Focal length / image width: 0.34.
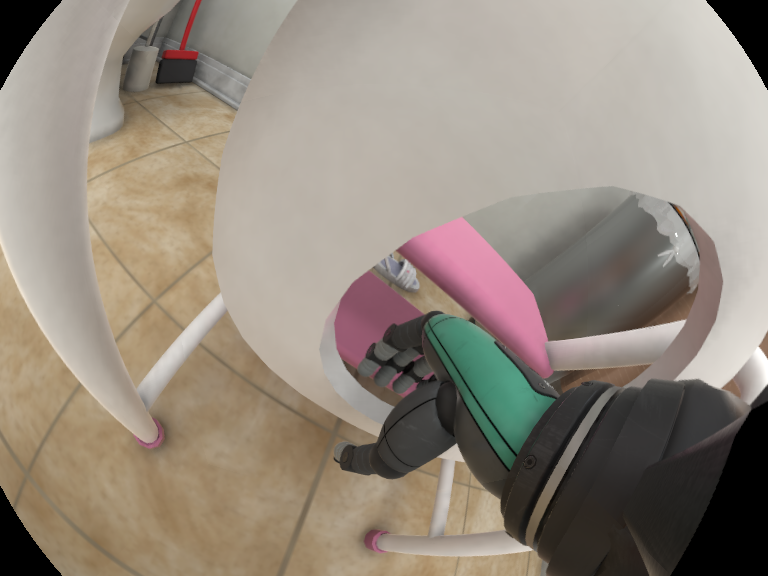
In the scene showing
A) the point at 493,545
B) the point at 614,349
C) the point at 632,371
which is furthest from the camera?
the point at 632,371

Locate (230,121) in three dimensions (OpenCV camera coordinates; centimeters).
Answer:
(-45.9, -49.8, 57.1)

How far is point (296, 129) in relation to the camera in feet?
0.181

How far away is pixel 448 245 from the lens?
8.44 inches

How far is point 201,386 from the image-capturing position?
0.241 m

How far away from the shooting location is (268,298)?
4.31 inches

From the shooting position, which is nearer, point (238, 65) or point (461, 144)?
point (461, 144)

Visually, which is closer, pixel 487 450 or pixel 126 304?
pixel 487 450

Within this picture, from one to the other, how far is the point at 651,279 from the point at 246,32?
1.305 metres

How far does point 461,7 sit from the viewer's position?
0.089 feet

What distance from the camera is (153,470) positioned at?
0.146 m

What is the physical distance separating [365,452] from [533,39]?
0.162 meters

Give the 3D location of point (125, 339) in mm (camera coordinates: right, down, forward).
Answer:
(-310, 62, 197)

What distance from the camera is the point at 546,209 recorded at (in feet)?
2.088

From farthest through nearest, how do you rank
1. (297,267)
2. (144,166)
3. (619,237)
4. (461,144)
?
(619,237) → (144,166) → (297,267) → (461,144)

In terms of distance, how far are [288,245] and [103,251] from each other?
0.392m

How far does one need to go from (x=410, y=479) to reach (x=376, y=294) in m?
0.306

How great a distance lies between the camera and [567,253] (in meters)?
0.526

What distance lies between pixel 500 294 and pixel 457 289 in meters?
0.061

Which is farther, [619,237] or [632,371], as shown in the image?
[632,371]

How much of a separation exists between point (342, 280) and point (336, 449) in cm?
12.2

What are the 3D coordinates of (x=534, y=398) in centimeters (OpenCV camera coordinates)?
(4.9, 3.6, 6.9)

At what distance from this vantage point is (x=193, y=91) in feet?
1.761
